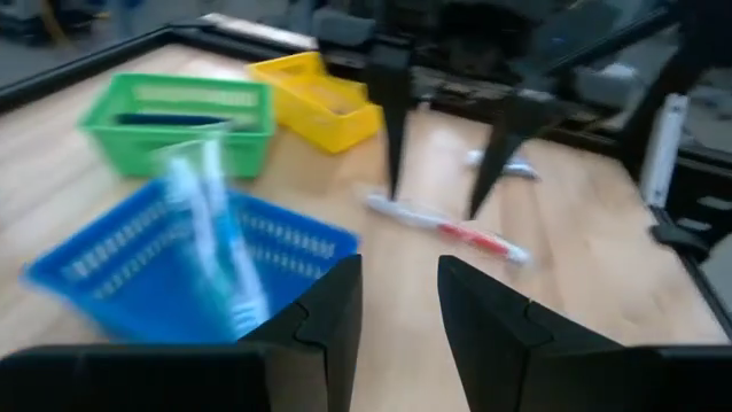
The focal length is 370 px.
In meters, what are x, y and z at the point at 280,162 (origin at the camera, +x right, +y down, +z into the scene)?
(-0.092, -0.047, 0.400)

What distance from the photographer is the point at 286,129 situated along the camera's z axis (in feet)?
1.486

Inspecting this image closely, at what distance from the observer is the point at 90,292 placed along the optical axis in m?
0.227

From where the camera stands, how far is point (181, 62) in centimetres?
54.8

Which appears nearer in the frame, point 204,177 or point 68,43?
point 204,177

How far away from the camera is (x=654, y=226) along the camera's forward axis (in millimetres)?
423

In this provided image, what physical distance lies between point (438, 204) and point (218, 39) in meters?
0.459

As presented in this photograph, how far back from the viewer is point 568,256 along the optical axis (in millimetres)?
365

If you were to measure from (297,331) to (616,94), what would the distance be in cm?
21.1

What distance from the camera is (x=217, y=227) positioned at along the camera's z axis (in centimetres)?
24.7

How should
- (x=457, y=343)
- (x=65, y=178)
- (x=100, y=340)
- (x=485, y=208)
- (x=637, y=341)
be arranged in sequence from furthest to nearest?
(x=485, y=208)
(x=65, y=178)
(x=637, y=341)
(x=100, y=340)
(x=457, y=343)

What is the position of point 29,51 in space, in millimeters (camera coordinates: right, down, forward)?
(-2061, -948, 2279)

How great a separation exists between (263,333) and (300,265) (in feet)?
0.714

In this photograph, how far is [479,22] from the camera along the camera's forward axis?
0.202 meters

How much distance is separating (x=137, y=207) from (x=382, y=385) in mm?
200

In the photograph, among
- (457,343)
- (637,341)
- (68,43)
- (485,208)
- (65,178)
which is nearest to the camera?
(457,343)

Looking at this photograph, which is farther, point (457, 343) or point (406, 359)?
point (406, 359)

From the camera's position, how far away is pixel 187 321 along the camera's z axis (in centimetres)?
24.4

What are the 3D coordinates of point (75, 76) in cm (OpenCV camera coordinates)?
(-35.3, -15.7, 45.0)

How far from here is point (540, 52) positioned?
0.694 ft

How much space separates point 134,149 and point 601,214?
1.621 ft

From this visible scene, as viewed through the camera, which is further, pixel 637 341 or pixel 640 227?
pixel 640 227

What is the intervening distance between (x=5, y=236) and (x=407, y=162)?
36.7 cm
